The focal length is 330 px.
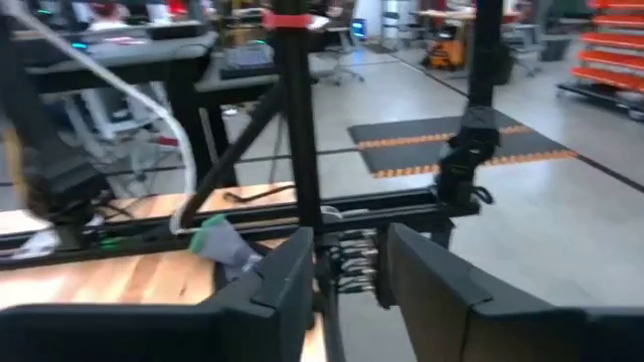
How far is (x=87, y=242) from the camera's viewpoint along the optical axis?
500 mm

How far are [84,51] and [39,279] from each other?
0.570 meters

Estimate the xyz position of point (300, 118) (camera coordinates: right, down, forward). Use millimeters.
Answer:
(-31, -85, 422)

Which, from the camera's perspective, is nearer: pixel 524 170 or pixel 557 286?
pixel 557 286

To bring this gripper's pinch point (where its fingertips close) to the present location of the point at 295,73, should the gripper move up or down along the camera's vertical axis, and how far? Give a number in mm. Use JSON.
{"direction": "up", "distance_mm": 154}

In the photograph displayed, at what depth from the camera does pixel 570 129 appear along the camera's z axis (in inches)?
104.45

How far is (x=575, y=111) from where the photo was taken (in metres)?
3.038

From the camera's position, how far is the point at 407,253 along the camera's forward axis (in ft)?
0.289

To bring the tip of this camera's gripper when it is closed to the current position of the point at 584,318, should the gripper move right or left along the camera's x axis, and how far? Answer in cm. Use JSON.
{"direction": "right", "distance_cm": 2.0}

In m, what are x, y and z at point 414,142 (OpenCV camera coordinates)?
(0.706, -0.331, 2.572)

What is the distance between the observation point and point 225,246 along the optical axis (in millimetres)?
457

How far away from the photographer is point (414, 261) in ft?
0.275

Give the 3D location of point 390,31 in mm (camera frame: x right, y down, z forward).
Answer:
(1107, -2548, 5415)

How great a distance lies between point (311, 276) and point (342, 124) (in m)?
2.961

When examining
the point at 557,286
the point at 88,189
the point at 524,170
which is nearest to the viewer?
the point at 88,189

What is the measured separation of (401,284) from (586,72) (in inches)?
162.85

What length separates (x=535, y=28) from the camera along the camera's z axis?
380.2 centimetres

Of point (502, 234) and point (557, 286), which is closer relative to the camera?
point (557, 286)

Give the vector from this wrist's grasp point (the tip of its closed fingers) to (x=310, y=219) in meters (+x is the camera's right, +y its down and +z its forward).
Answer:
(-0.032, 0.036, 0.393)

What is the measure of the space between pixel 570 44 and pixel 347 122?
134.11 inches

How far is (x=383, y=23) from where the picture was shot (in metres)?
5.367

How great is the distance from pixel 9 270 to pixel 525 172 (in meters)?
2.455

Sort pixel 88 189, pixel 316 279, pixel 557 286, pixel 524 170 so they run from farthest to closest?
pixel 524 170, pixel 557 286, pixel 88 189, pixel 316 279

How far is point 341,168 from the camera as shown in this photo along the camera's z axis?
88.66 inches

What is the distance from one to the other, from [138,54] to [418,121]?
2598mm

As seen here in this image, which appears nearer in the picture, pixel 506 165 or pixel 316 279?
pixel 316 279

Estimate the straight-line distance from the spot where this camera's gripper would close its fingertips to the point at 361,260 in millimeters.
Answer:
481
